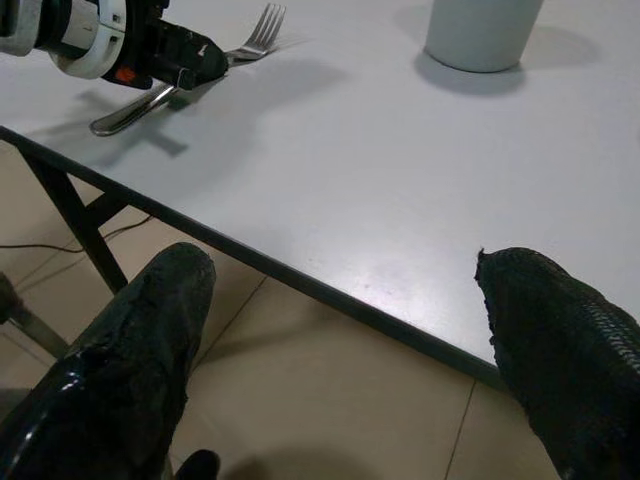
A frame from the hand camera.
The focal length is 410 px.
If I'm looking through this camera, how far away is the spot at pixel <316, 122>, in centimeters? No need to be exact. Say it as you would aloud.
twenty-seven centimetres
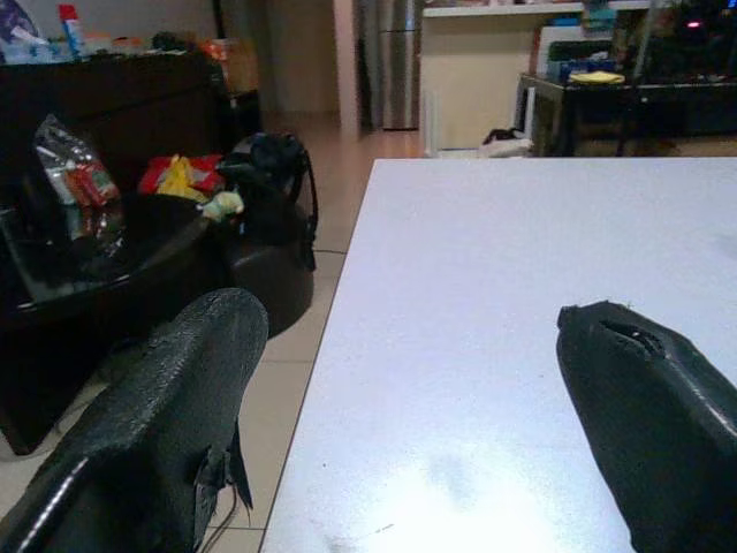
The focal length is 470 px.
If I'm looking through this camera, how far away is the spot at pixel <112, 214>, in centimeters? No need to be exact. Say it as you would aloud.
one hundred twenty centimetres
